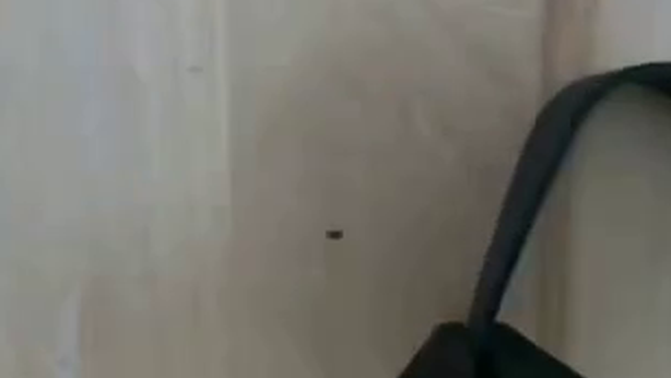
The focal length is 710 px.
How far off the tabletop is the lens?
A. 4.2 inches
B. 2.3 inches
A
